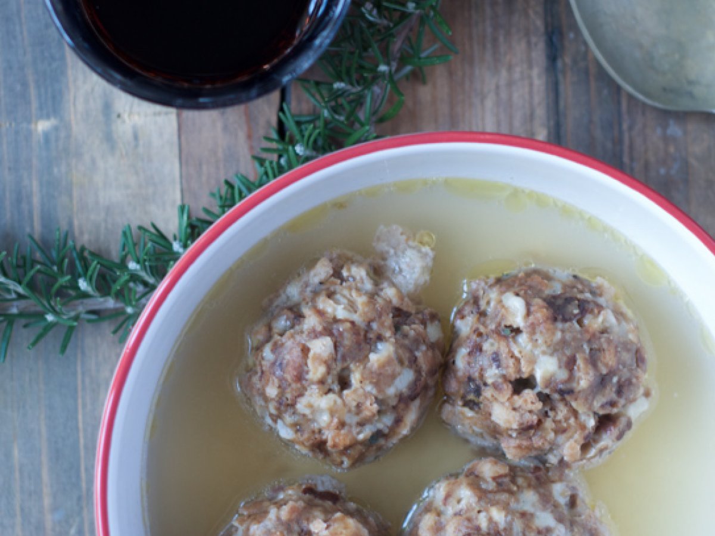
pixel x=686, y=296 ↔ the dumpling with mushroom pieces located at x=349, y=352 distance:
10 centimetres
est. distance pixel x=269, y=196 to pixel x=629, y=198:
9 centimetres
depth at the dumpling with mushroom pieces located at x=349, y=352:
32 centimetres
